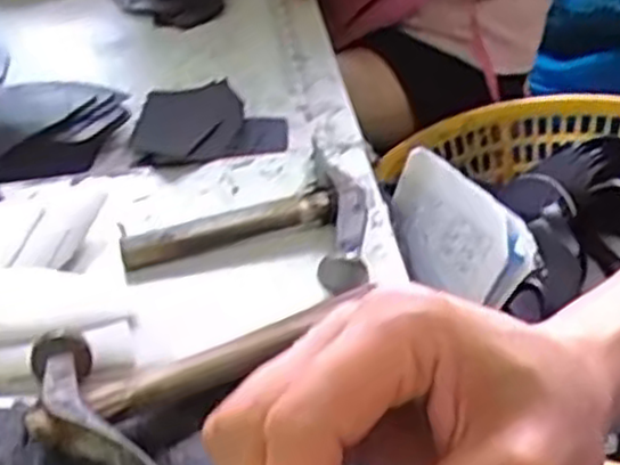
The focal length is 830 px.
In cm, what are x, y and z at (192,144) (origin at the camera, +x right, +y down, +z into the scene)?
(-9.3, -7.0, 65.3)

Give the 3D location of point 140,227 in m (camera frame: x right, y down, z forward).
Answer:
(-0.116, -0.004, 0.564)

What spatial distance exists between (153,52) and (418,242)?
0.391 metres

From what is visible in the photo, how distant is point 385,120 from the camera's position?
1107 millimetres

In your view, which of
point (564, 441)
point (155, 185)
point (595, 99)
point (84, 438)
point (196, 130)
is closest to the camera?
point (564, 441)

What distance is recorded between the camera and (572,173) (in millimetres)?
889

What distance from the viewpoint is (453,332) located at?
22.1 cm

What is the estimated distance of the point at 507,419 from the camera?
222mm

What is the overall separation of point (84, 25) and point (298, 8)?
225 mm

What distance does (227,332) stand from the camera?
20.57 inches

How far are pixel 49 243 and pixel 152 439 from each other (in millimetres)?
177

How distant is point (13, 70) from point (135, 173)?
264mm

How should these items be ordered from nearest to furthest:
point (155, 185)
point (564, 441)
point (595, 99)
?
point (564, 441), point (155, 185), point (595, 99)

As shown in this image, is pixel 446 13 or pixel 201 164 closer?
pixel 201 164

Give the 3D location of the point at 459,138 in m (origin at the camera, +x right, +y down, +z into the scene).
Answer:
(0.177, -0.111, 0.992)

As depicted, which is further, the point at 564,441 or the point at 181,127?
the point at 181,127

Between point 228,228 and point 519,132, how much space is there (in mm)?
574

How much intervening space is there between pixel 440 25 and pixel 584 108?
0.202 meters

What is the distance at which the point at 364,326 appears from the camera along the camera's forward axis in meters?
0.219

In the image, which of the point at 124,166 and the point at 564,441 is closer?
the point at 564,441

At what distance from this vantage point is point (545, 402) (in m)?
0.225

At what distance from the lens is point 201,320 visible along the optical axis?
1.709 feet

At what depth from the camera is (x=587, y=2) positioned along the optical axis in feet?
5.628
